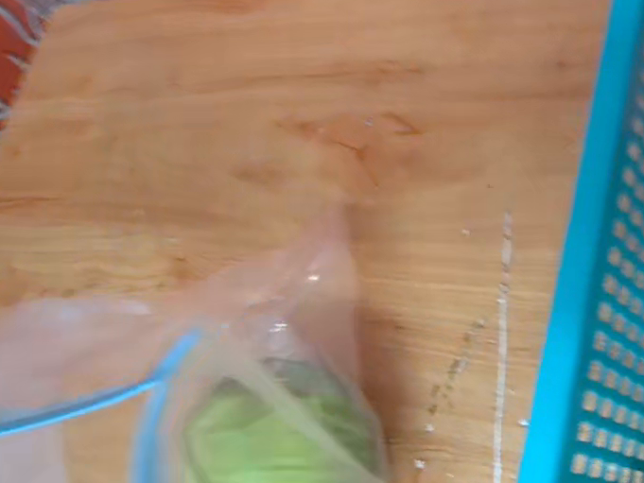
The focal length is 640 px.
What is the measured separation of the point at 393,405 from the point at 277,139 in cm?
21.5

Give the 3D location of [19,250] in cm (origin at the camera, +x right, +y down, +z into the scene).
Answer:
(-24.4, 0.9, 63.6)

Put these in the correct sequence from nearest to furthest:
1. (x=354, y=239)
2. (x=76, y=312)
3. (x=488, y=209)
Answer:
(x=488, y=209), (x=354, y=239), (x=76, y=312)

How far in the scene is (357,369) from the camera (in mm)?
389

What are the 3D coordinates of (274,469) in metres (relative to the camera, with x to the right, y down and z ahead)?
(-0.018, 0.098, 0.307)

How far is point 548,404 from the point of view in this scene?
208mm

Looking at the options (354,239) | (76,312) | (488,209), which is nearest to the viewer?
(488,209)

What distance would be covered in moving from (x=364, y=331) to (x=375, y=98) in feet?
0.51

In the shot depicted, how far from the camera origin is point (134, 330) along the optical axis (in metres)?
0.51

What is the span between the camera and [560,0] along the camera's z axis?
0.39 meters

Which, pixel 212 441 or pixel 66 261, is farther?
pixel 66 261

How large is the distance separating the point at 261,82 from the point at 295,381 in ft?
0.88

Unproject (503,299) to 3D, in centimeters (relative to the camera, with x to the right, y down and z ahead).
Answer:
(10.3, 3.0, 34.5)

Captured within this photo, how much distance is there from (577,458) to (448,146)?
9.04 inches

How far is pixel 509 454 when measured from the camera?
1.037 feet

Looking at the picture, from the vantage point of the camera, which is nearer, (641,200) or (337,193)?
(641,200)

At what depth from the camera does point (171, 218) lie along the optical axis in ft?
1.75

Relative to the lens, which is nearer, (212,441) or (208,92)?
(212,441)

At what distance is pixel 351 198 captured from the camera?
436mm

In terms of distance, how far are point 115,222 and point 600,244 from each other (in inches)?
17.22

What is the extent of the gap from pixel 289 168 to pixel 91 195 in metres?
0.20

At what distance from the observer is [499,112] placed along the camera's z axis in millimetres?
387

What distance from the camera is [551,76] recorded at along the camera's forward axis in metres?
0.37
